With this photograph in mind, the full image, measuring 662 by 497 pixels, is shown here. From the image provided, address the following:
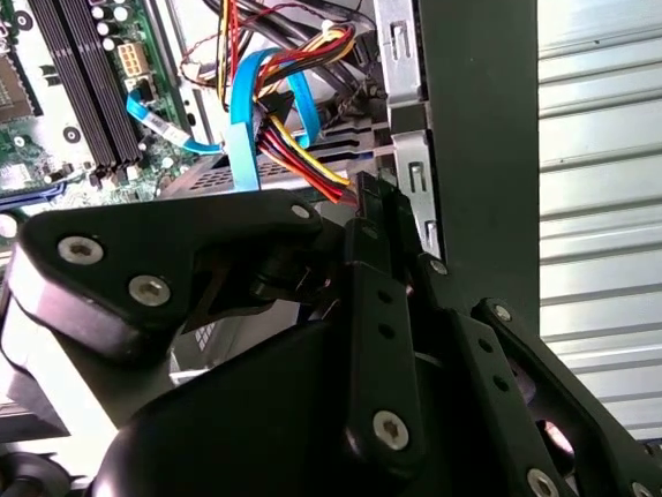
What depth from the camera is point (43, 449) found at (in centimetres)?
50.2

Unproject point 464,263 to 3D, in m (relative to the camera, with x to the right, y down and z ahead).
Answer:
(0.051, 0.006, 0.174)

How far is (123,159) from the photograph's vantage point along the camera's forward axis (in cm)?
32.0

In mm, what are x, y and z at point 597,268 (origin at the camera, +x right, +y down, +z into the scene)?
(217, 16, 365)

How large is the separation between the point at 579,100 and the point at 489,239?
0.664 feet

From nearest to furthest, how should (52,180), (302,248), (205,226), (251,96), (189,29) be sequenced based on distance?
(205,226) < (302,248) < (251,96) < (189,29) < (52,180)

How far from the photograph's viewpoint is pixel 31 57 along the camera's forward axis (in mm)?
301

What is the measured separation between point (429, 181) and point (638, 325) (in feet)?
1.093

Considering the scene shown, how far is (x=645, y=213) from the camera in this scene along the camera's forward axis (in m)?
0.341

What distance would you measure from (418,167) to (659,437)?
0.464 m

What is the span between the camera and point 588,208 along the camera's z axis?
1.120 feet

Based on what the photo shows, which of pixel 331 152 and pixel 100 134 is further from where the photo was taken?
pixel 100 134

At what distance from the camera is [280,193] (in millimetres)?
115

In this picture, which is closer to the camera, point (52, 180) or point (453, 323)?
point (453, 323)

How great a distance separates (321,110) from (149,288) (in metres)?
0.238

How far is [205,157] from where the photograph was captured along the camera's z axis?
276 millimetres

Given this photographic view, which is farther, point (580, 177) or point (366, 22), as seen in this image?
point (580, 177)

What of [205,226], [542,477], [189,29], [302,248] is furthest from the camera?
[189,29]

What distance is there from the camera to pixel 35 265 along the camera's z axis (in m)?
0.065

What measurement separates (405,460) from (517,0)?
0.434 feet

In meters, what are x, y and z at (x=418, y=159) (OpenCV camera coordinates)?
(0.031, -0.032, 0.161)

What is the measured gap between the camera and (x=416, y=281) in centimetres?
12.2

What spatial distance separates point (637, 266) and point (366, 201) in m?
0.325
